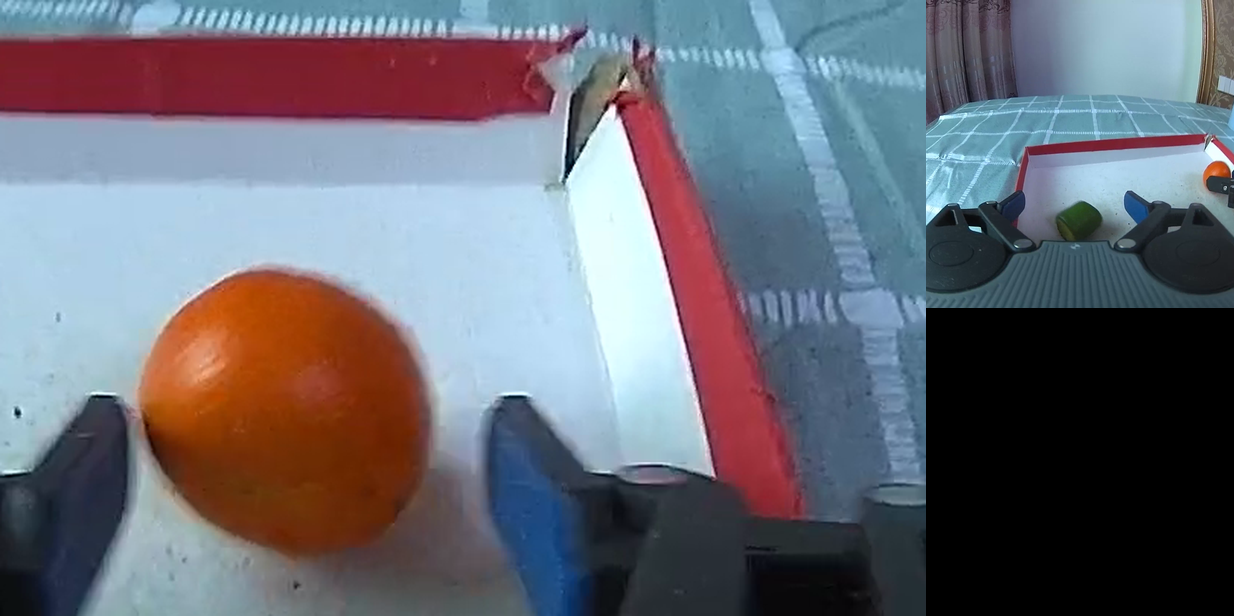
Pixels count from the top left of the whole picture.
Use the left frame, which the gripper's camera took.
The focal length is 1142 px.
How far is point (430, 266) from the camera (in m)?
0.230
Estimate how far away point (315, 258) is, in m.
0.233
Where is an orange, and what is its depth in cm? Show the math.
Location: (284, 411)
Edges: (152, 343), (424, 478)
Size in pixels = sqrt((424 - 152)**2 + (478 - 343)**2) = 304 px
Real size ~ 3.8 cm
Depth = focal length * real size / size in pixels = 1142 * 3.8 / 304 = 14.3 cm
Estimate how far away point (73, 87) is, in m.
0.245
